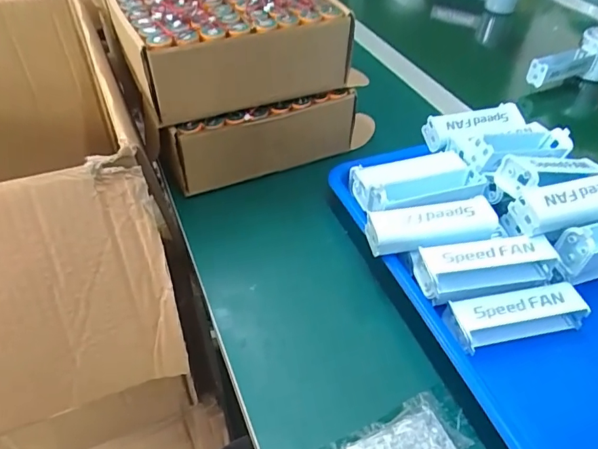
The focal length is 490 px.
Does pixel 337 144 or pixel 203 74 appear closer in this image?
pixel 203 74

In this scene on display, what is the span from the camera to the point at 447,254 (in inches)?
14.36

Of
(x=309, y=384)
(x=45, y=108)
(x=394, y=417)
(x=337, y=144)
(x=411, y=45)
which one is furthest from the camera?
(x=411, y=45)

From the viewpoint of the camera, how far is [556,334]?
37.2cm

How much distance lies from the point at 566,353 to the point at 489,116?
24.5cm

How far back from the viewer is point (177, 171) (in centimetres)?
49.5

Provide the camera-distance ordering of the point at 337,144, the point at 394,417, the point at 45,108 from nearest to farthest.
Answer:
1. the point at 394,417
2. the point at 337,144
3. the point at 45,108

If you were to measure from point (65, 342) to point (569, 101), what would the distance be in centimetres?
70.6

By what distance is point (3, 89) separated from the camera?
0.635 meters

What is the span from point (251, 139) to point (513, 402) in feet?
1.042

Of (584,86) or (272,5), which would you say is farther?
(584,86)

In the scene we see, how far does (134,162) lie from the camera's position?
1.212 feet

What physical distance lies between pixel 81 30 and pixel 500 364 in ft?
1.897

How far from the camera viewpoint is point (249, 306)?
39.9 centimetres

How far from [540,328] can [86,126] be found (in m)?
0.699

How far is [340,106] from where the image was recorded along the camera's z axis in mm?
494

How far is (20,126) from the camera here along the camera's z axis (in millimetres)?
680

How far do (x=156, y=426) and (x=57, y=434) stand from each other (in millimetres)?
150

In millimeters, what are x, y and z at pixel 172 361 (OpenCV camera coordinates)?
(-101, 109, 386)

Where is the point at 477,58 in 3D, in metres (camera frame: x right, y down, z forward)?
(0.338, -0.314, 0.918)

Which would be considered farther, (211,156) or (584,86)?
(584,86)

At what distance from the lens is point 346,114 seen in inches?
19.85

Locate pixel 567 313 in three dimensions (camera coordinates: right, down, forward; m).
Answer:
(0.199, 0.066, 0.358)
